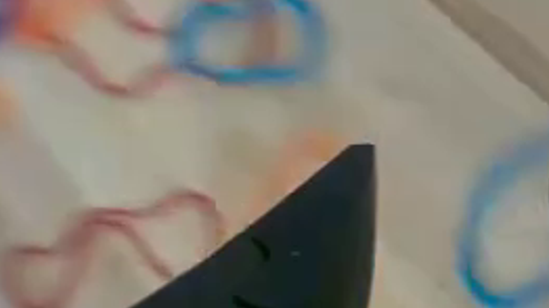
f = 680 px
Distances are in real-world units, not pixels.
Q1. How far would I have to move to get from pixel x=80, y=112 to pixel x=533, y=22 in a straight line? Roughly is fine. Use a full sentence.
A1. The Euclidean distance from pixel x=80, y=112 to pixel x=533, y=22 measures 22 cm.

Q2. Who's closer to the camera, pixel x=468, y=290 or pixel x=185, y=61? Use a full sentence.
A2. Between pixel x=185, y=61 and pixel x=468, y=290, the nearer to the camera turns out to be pixel x=468, y=290.

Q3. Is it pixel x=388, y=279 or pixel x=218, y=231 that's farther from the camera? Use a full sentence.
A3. Of pixel x=388, y=279 and pixel x=218, y=231, the one farther from the camera is pixel x=218, y=231.

